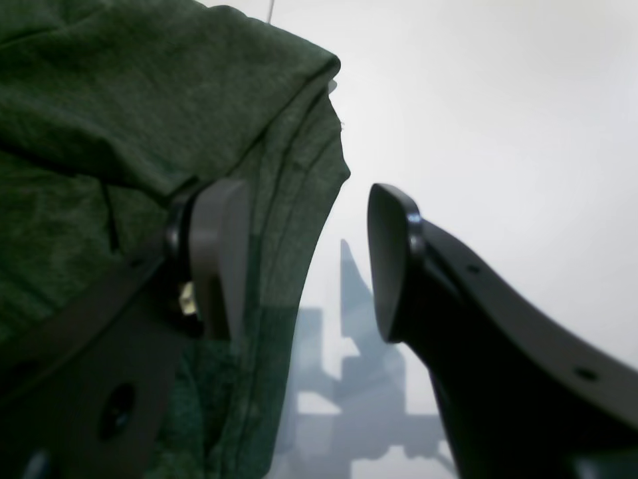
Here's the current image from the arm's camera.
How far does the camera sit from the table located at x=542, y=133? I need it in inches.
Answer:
Looks like 7.3in.
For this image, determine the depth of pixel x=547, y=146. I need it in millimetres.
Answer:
Roughly 187mm.
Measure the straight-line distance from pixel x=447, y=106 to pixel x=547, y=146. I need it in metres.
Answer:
Close to 0.055m.
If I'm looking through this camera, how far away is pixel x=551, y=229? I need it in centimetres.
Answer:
It's roughly 18.9cm from the lens.
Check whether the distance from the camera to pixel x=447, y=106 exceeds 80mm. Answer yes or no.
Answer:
yes
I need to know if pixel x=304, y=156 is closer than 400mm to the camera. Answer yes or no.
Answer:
yes
